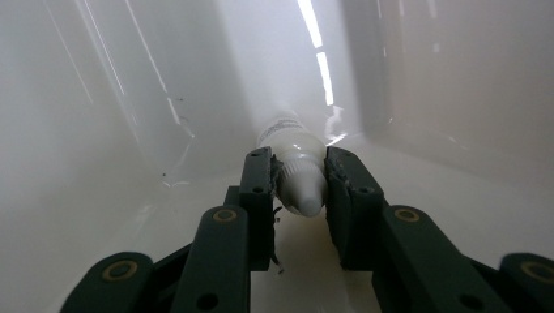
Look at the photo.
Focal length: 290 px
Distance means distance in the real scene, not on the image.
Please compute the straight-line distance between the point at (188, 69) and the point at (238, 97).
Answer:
Roughly 1.2 inches.
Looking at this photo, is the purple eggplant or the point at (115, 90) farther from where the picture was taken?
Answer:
I can't tell, because I don't see any purple eggplant.
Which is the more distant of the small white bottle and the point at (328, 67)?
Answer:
The point at (328, 67).
